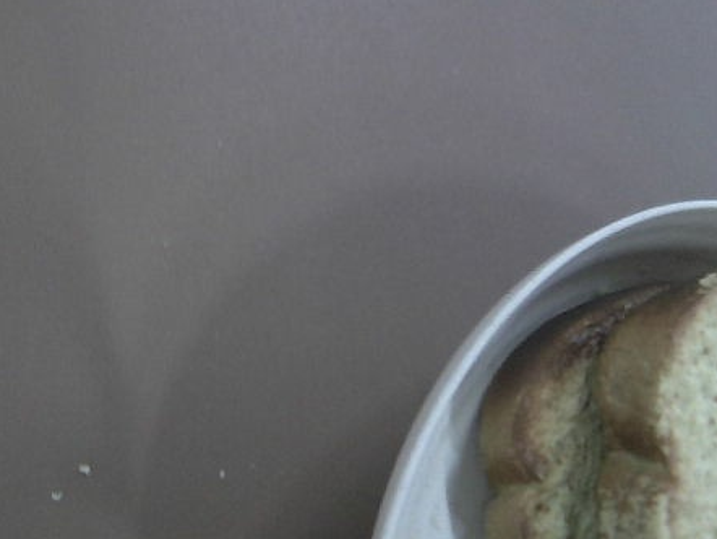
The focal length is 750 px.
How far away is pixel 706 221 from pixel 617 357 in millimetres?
58

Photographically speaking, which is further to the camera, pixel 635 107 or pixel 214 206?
pixel 635 107

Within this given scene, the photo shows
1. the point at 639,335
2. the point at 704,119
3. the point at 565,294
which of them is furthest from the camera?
the point at 704,119

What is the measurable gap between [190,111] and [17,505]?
115mm

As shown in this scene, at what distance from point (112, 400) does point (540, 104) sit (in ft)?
0.555

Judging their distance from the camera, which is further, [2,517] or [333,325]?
[333,325]

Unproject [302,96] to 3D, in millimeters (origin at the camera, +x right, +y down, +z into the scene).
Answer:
(-17, -53, 229)

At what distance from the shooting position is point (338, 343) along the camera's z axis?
22.1cm

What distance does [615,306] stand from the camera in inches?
7.44

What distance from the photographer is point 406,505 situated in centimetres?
16.8

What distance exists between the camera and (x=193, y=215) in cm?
21.1

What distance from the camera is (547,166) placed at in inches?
10.17

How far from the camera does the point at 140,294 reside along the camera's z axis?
202mm

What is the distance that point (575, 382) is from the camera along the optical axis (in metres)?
0.175

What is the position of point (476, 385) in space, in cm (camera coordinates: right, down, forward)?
(2.8, 2.8, 18.1)

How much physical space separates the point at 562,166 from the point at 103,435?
170 millimetres

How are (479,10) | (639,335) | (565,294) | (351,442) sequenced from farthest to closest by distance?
(479,10) → (351,442) → (565,294) → (639,335)

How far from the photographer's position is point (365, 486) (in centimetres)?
21.7

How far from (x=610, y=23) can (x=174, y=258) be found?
0.181 meters

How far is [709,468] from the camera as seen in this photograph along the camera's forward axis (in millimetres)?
162

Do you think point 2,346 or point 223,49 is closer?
point 2,346

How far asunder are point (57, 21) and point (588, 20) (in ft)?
0.592

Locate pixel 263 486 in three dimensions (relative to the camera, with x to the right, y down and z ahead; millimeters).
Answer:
(-26, 60, 206)
